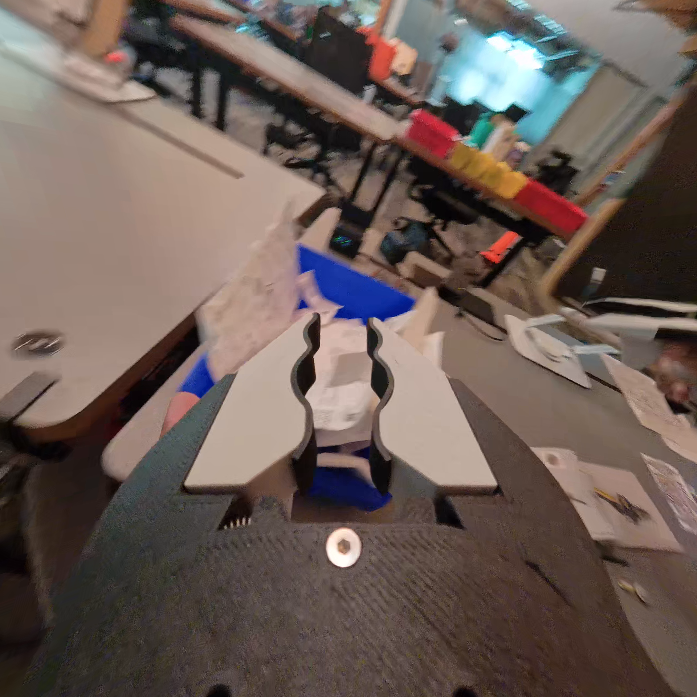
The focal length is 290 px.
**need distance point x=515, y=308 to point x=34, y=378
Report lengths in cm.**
roughly 98.4 cm

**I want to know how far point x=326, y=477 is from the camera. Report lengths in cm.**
roughly 28.3 cm

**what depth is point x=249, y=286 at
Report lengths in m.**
roughly 0.288 m

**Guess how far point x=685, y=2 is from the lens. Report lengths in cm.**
roughly 428.4 cm

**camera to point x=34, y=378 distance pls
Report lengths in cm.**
roughly 25.4 cm

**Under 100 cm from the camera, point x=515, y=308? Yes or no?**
yes

